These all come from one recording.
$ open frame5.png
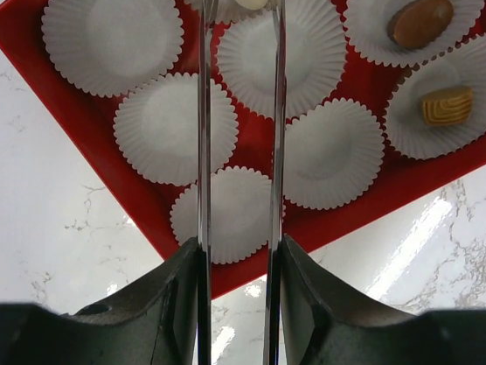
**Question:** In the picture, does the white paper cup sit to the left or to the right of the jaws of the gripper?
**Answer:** right

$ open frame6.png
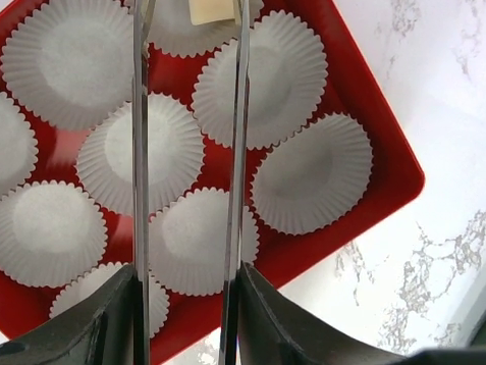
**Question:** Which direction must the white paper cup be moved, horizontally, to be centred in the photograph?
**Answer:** right

